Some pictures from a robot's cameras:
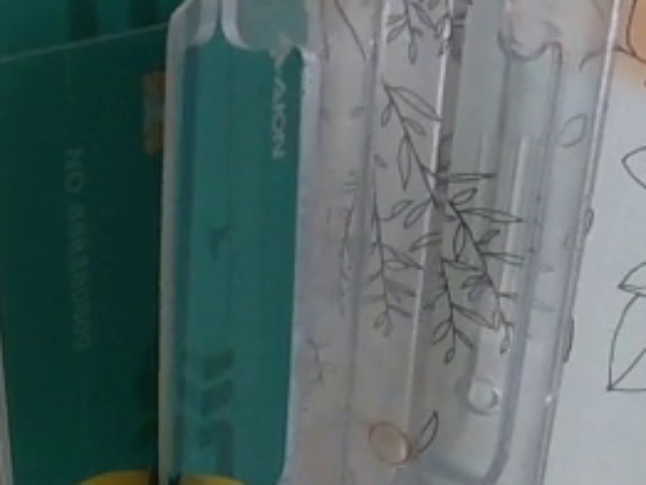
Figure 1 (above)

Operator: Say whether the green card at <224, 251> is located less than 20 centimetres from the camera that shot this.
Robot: yes
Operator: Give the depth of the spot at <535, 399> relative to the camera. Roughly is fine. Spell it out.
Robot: seventeen centimetres
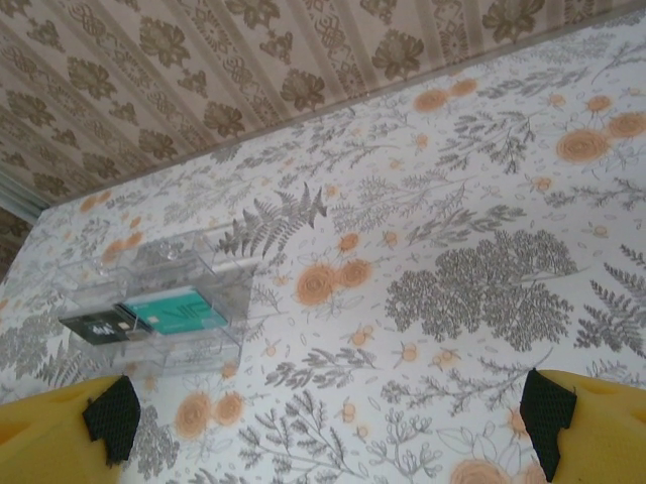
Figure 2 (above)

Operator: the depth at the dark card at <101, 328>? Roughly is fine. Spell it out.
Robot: forty-two centimetres
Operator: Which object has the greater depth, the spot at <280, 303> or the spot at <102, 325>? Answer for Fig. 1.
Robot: the spot at <280, 303>
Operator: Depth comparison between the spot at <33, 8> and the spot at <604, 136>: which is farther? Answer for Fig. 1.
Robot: the spot at <604, 136>
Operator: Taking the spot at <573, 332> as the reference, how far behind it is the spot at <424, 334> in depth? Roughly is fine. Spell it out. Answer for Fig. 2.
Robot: four centimetres
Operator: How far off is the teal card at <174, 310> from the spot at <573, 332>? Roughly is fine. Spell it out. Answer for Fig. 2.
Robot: thirty-four centimetres
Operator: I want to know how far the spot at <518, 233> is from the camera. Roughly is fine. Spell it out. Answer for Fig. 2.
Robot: thirty-four centimetres
